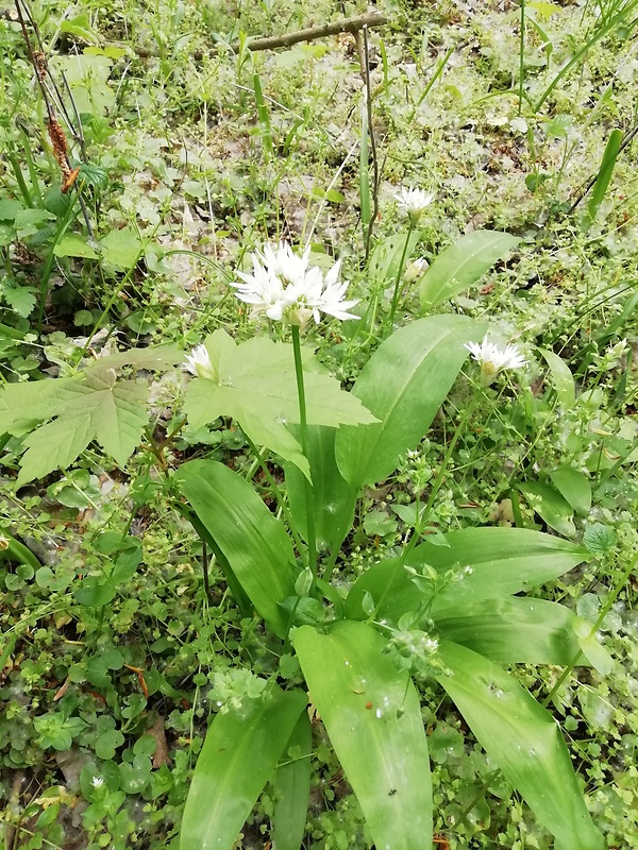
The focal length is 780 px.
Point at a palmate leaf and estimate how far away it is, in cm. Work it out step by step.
Pixel: (267, 394)
Edge pixels: (190, 381), (375, 420)
Size in the image = √((375 − 190)² + (420 − 381)²) = 189 px
Physical size ≈ 8.8 cm
Distance from the camera = focal length × physical size / size in the image = 780 × 8.8 / 189 = 36.3 cm
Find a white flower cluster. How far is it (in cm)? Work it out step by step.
Pixel: (292, 287)
Edge pixels: (237, 272), (357, 303)
Size in the image = √((357 − 237)² + (303 − 272)²) = 124 px
Physical size ≈ 5.3 cm
Distance from the camera = focal length × physical size / size in the image = 780 × 5.3 / 124 = 33.3 cm
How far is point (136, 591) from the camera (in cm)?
45.2
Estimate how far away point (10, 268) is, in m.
0.538
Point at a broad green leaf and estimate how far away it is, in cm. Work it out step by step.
Pixel: (482, 573)
Edge pixels: (348, 598), (582, 547)
Size in the image = √((582 − 348)² + (598 − 547)²) = 239 px
Physical size ≈ 12.5 cm
Distance from the camera = focal length × physical size / size in the image = 780 × 12.5 / 239 = 40.8 cm
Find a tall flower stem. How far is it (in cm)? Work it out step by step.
Pixel: (306, 453)
Edge pixels: (296, 325), (313, 591)
Size in the image = √((313 − 296)² + (591 − 325)²) = 267 px
Physical size ≈ 12.3 cm
Distance from the camera = focal length × physical size / size in the image = 780 × 12.3 / 267 = 35.9 cm
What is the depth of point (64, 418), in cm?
35.3
